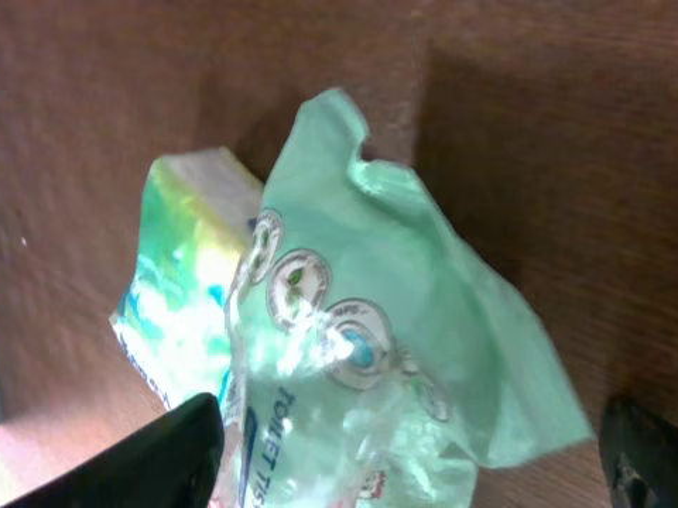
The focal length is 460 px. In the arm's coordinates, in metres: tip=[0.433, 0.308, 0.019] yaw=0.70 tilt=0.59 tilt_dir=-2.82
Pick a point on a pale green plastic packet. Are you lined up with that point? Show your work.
Pale green plastic packet: pixel (408, 388)
Spot straight below the gripper: (405, 420)
Gap right in the image ≈ 0.013 m
Gap up in the image ≈ 0.020 m
Image right, in the arm's axes = (cos(yaw), sin(yaw)) = (cos(0.70), sin(0.70)) = (0.765, 0.644)
Image up, in the arm's axes = (-sin(yaw), cos(yaw)) = (-0.644, 0.765)
Move = gap right · image right + gap up · image up = 0.013 · (0.765, 0.644) + 0.020 · (-0.644, 0.765) = (-0.003, 0.024) m
Target = tip + move = (0.433, 0.308) + (-0.003, 0.024) = (0.430, 0.332) m
Distance to move = √((-0.003)² + 0.024²) = 0.024 m
Lined up (within 0.02 m)? 0.024 ≥ 0.02, so no
